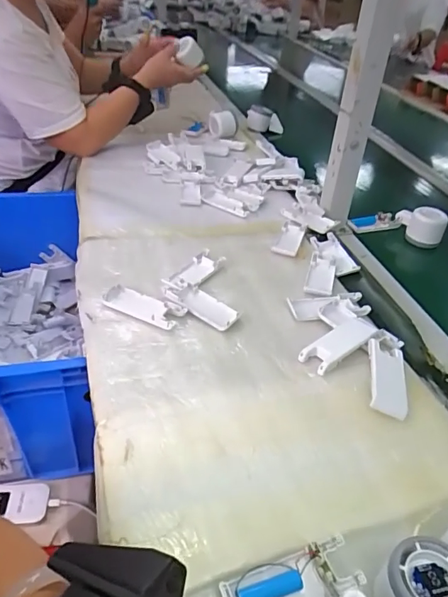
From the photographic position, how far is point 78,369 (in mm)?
576

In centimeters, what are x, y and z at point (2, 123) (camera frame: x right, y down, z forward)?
(-45.8, -36.3, 96.9)

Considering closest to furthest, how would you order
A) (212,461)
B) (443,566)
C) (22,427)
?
1. (443,566)
2. (212,461)
3. (22,427)

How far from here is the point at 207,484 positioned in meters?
0.409

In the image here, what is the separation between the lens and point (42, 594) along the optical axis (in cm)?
25.3

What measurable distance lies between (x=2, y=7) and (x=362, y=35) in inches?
24.64

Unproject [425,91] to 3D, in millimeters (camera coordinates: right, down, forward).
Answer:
(733, -756, 1706)

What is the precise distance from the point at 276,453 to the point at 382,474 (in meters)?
0.096

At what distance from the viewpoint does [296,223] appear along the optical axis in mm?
800

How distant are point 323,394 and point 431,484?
0.128 m

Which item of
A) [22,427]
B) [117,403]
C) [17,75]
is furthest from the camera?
[17,75]

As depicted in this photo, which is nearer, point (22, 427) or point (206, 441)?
point (206, 441)

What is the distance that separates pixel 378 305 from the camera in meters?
0.631

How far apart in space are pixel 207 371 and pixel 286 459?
0.132m

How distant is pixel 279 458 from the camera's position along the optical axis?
0.434 m

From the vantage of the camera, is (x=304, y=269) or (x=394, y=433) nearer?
(x=394, y=433)

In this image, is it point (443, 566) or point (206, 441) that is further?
point (206, 441)

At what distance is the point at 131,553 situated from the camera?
239mm

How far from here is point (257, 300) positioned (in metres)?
0.624

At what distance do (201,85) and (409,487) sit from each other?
133.1 cm

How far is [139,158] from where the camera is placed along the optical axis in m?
0.965

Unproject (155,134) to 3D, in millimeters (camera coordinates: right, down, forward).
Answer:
(-165, -395, 1128)

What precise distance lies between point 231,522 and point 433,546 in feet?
0.501
